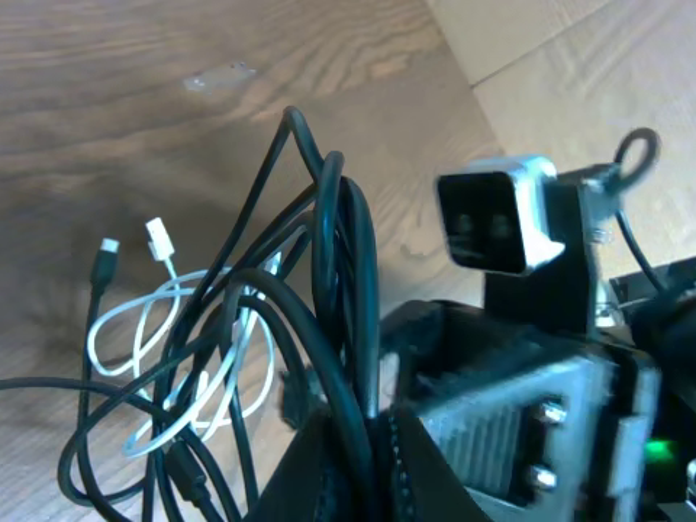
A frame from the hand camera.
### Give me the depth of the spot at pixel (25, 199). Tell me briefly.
Approximately 10.9 inches.

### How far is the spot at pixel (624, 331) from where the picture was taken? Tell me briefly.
Looks like 8.5 inches.

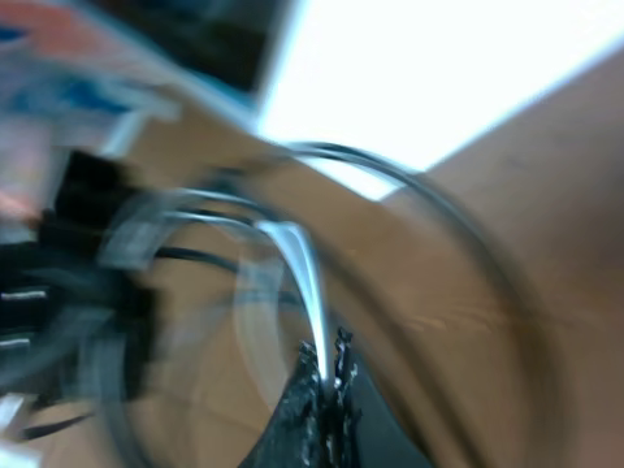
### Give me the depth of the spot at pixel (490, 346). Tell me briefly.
Approximately 16.6 inches.

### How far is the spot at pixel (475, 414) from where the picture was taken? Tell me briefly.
Looks like 15.5 inches.

